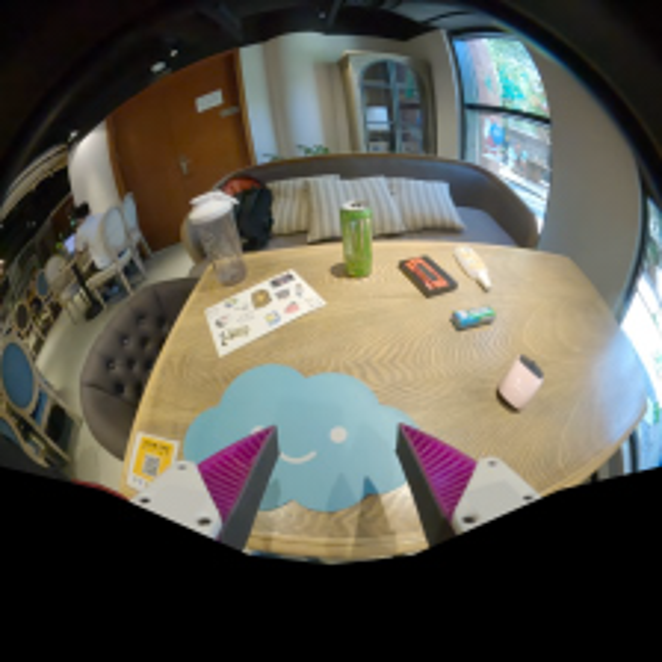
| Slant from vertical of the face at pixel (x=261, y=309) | 89° |
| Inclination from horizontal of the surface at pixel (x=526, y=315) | 0° |
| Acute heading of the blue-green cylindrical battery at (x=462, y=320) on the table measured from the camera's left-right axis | 3° |
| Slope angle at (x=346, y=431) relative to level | 1° |
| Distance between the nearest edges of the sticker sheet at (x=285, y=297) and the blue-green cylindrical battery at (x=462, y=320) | 24.0 cm |
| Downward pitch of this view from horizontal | 46° |
